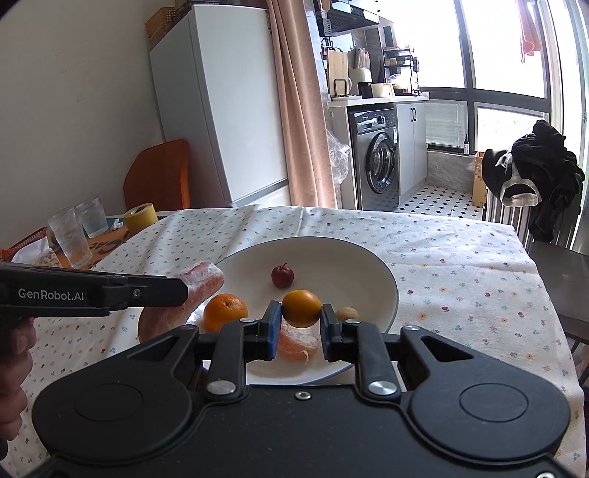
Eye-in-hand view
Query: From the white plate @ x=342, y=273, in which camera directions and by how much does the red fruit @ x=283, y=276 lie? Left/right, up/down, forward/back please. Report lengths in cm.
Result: left by 6.6, down by 0.4 and forward by 0.6
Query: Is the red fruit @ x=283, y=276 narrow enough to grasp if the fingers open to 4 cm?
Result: Yes
